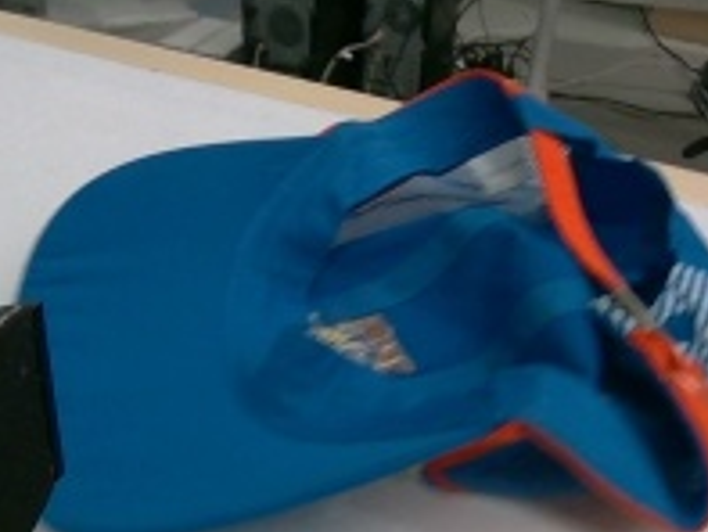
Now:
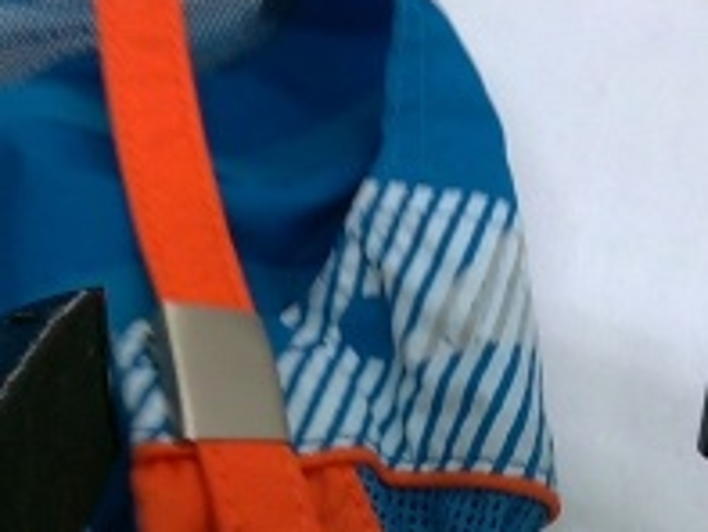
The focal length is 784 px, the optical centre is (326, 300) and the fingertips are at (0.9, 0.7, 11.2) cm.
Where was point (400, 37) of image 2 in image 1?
[674, 212]
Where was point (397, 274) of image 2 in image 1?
[697, 302]
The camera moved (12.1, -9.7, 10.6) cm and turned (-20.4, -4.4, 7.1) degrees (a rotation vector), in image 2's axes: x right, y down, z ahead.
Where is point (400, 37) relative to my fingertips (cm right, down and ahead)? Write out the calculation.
Same point in image 1: (674, 212)
Lens distortion: small
Corrected for the turn = (674, 212) rotated by (20.4, 4.4, -7.1) degrees = (765, -163)
Shift in x = 765 - 400 = 365 px
Pixels from centre = 765 - 326 = 439 px
Depth = (focal length * move right - pixels from centre * move ahead) / shift = (784 * 12.1 - 439 * 10.6) / 365 = (9486.4 - 4653.4) / 365 = 4833 / 365 = 13.2 cm
Right of the camera = (x - centre x) * depth / focal length = (400 - 326) * 13.2 / 784 = 1.2 cm
Down from the camera = (y - centre y) * depth / focal length = (37 - 300) * 13.2 / 784 = -4.4 cm
From the fingertips = (right, down, depth) - fingertips = (1.2, -4.4, 13.2) - (0.9, 0.7, 11.2) = (0.3, -5.1, 2.0) cm
Between the fingers? no
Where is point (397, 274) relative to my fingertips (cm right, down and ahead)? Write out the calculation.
Same point in image 1: (697, 302)
Lens distortion: small
Corrected for the turn = (697, 302) rotated by (20.4, 4.4, -7.1) degrees = (786, -53)
Shift in x = 786 - 397 = 389 px
Pixels from centre = 786 - 326 = 460 px
Depth = (focal length * move right - pixels from centre * move ahead) / shift = (784 * 12.1 - 460 * 10.6) / 389 = (9486.4 - 4876) / 389 = 4610.4 / 389 = 11.9 cm
Right of the camera = (x - centre x) * depth / focal length = (397 - 326) * 11.9 / 784 = 1.1 cm
Down from the camera = (y - centre y) * depth / focal length = (274 - 300) * 11.9 / 784 = -0.4 cm
From the fingertips = (right, down, depth) - fingertips = (1.1, -0.4, 11.9) - (0.9, 0.7, 11.2) = (0.2, -1.1, 0.7) cm
Between the fingers? maybe
